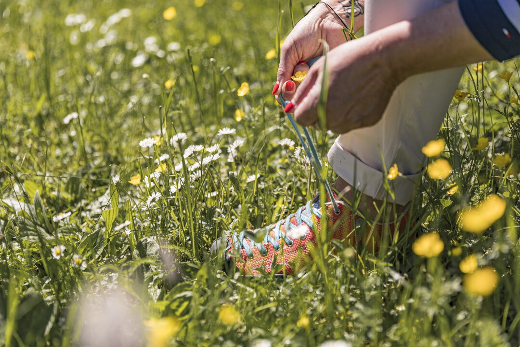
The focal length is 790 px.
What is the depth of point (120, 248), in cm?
107.7
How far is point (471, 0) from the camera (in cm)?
85.1
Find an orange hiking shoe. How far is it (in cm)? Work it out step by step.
Position in the image: (298, 238)
Edges: (211, 252), (408, 213)
Apparent size = sqrt((408 - 211)**2 + (252 - 213)**2) = 201 px
Physical size ~ 26.0 cm
Depth = focal length * physical size / apparent size = 790 * 26.0 / 201 = 102.2 cm
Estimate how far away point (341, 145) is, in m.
1.02
